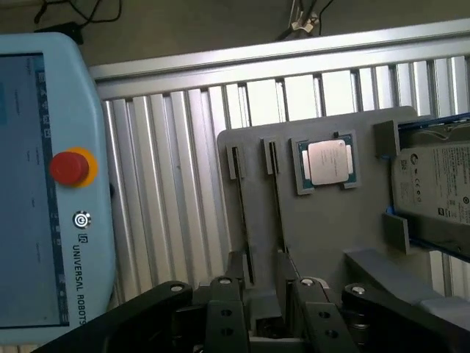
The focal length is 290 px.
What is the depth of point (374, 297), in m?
0.097
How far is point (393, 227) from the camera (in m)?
0.284
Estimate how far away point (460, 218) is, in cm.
21.3
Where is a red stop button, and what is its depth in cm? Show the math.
Pixel: (69, 167)
Endpoints: (69, 151), (69, 185)
Apparent size = 185 - 151 = 34 px
Physical size: about 2.9 cm
Distance from the camera = focal length * physical size / apparent size = 290 * 2.9 / 34 = 24.7 cm
